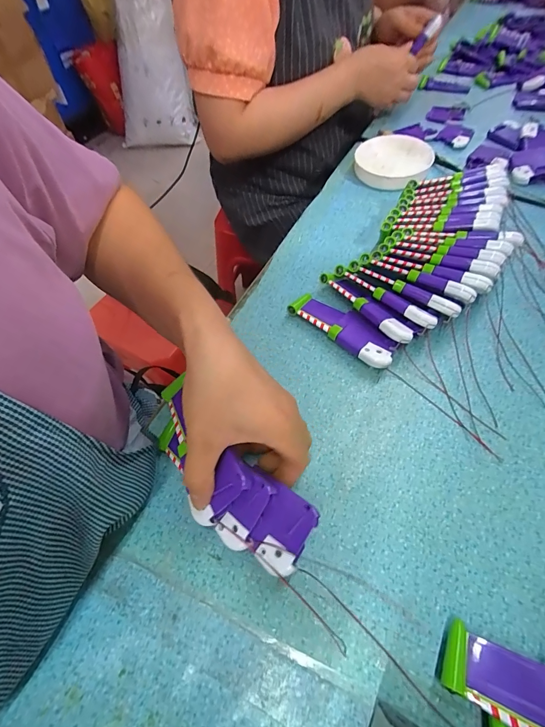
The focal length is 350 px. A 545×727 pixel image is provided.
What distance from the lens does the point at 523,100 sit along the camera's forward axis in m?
0.639

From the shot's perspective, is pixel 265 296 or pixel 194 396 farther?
pixel 265 296

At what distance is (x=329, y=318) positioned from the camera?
369 millimetres

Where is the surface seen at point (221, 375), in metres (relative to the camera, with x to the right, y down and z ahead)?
(-0.033, 0.008, 0.225)

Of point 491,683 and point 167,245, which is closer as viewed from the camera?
point 491,683

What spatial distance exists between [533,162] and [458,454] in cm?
46.9

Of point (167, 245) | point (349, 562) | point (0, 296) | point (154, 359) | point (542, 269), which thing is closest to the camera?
point (0, 296)

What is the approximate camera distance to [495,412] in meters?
0.317

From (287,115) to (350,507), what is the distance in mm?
592

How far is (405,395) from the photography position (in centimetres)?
33.0

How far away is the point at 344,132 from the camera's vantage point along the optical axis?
689 millimetres

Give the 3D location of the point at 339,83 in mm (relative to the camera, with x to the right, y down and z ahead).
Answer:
(108, -448, 569)

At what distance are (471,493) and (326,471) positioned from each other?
11.3 cm

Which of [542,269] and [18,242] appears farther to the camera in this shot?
[542,269]

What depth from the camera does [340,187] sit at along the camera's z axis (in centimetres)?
52.4

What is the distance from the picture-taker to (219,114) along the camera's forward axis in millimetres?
544

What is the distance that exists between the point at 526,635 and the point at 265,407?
22.5cm

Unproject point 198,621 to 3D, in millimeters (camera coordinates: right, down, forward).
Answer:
(-51, 179, 240)

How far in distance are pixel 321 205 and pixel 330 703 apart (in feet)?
1.728

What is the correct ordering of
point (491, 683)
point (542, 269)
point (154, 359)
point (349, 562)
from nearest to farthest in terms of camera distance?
point (491, 683)
point (349, 562)
point (542, 269)
point (154, 359)

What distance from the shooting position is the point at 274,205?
73.0 cm

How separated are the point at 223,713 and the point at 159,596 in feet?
0.259

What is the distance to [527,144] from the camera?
0.540 m
